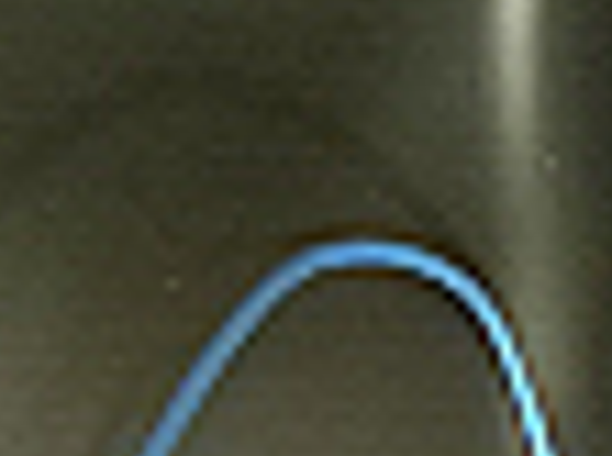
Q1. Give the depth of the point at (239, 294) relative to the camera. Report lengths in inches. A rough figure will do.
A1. 8 in

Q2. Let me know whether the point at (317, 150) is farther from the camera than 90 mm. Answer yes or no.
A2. yes

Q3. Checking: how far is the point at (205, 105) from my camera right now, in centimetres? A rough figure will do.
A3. 19 cm

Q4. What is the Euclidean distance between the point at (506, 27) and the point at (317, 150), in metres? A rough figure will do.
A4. 0.05 m

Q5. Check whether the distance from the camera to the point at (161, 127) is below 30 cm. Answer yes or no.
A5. yes

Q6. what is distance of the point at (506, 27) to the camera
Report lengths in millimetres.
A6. 201 mm

